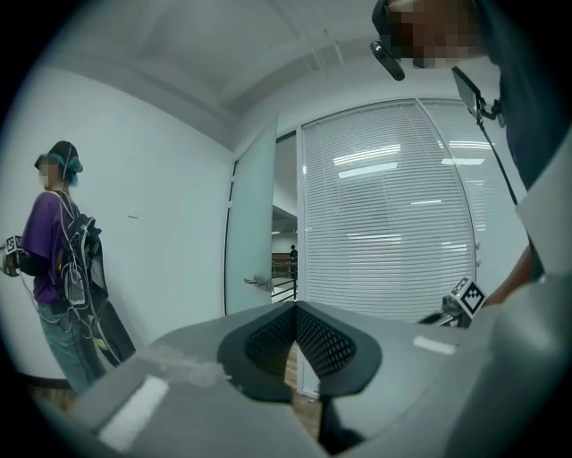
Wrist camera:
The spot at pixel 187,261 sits 42 in from the camera.
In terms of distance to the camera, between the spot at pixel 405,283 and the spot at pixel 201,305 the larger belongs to the spot at pixel 201,305.
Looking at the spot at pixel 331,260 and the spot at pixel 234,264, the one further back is the spot at pixel 234,264.
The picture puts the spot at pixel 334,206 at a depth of 35 in.
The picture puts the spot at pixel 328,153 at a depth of 38 in.
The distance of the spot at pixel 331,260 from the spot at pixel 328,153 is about 32 in.
